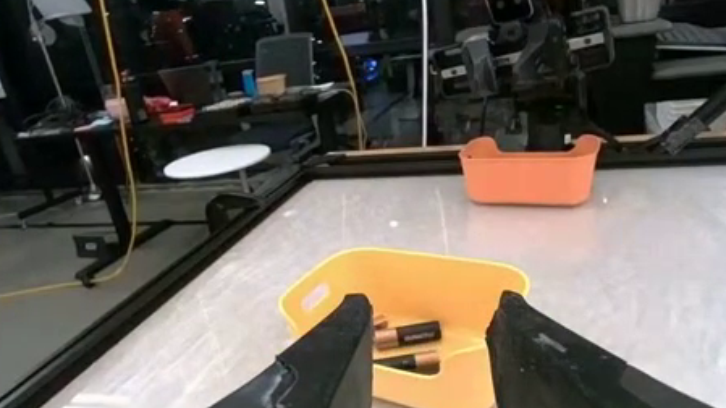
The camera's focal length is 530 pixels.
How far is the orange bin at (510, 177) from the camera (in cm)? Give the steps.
True span ~ 14.6 cm
Opposite edges: (463, 170), (594, 170)
Apparent span = 594 - 463 = 131 px
Distance = focal length * true span / apparent span = 530 * 14.6 / 131 = 59.1 cm
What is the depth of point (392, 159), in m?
0.832
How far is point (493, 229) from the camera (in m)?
0.560
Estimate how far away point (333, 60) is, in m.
3.494
